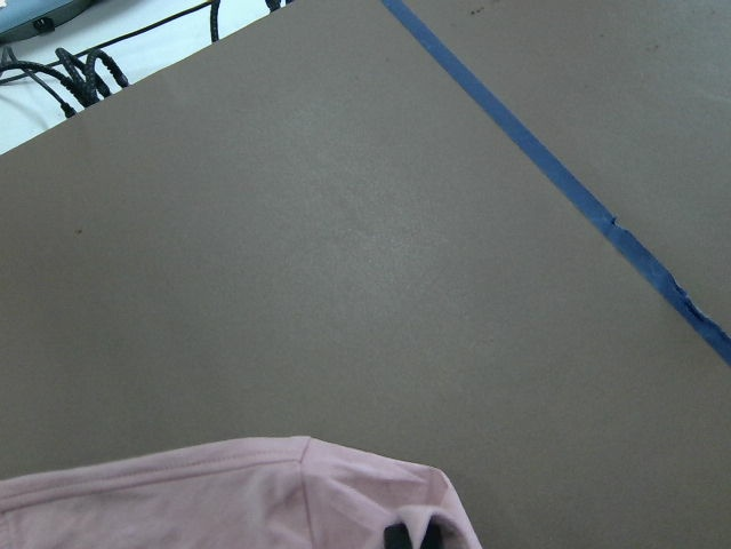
Is point column 243, row 94 located more distant from the camera compared to point column 9, row 370?
yes
i need the depth for point column 193, row 472
Tell me briefly.
The camera is 0.208 m from point column 193, row 472.
From where this photo was taken, how far away is point column 47, row 235? Tell me briefly.
Point column 47, row 235 sits about 0.275 m away.
Can you tell if point column 21, row 475 is closer to the camera than point column 6, row 28?
yes
How much distance separates the camera from point column 370, row 254? Tell me briefly.
Estimated at 0.250 m.
